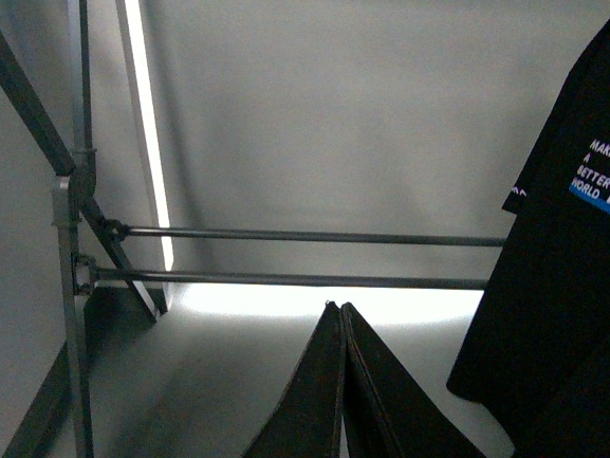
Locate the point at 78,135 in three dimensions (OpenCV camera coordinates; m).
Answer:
(-0.485, -0.199, 0.889)

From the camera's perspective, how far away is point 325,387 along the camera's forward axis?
0.231 ft

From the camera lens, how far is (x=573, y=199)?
683 mm

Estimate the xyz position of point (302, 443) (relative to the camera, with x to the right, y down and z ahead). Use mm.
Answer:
(0, 31, 60)

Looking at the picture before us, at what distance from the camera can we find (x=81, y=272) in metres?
0.902

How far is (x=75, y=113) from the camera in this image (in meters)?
0.870

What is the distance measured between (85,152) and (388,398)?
98.3 cm

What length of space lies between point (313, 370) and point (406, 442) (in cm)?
2.0

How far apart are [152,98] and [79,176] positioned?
1.474 ft

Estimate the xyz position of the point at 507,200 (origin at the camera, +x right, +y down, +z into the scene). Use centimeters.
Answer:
(41.4, -5.8, 87.0)

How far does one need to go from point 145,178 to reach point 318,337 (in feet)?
4.408

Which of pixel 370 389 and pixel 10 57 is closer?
pixel 370 389

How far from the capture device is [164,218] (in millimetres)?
1449

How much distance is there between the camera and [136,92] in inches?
45.49

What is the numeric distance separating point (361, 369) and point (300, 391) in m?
0.013

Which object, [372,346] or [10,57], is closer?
[372,346]

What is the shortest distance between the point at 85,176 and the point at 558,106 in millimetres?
943

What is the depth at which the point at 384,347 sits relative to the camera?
0.271 feet

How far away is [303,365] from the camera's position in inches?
2.95

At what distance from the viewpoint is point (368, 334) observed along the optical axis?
85 mm
